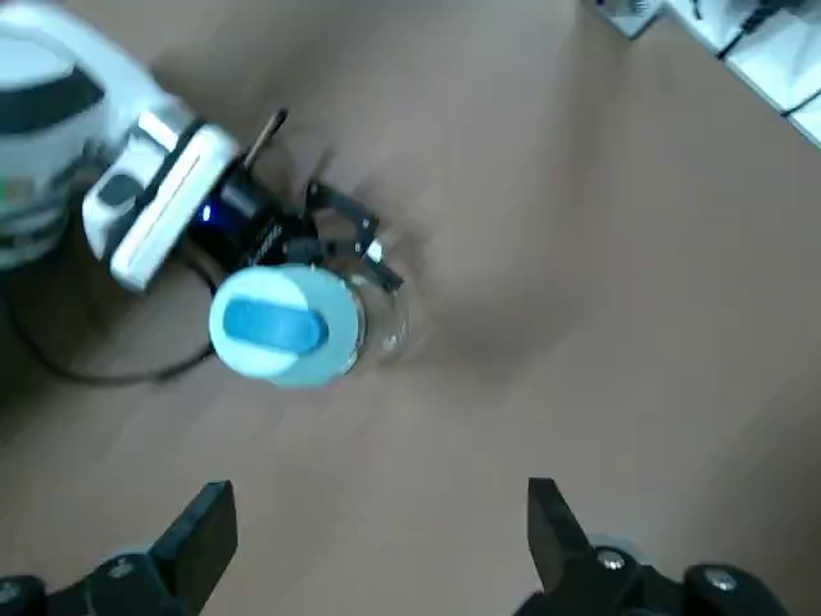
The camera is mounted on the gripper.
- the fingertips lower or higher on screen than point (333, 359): lower
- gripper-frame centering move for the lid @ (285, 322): left: 5cm and up: 4cm
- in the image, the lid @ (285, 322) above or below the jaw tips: above
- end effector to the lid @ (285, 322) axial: 8cm
